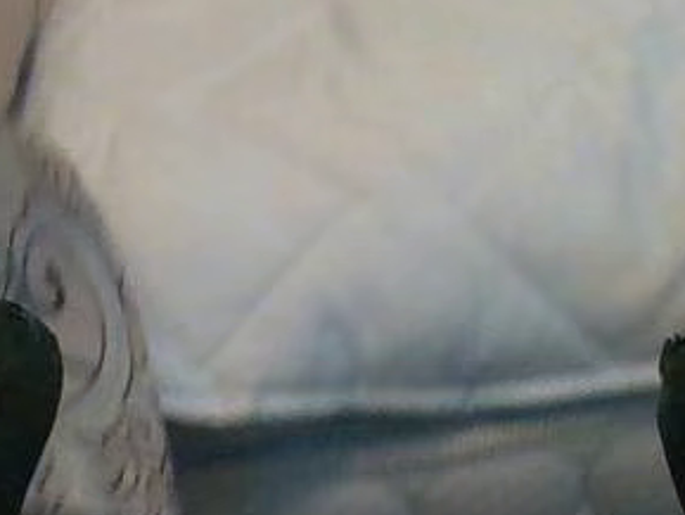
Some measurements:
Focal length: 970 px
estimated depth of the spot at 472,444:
0.327 m
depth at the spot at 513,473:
0.328 m
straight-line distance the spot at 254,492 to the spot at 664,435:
0.242 m
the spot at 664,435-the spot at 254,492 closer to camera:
The spot at 664,435
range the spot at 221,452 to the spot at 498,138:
0.153 m
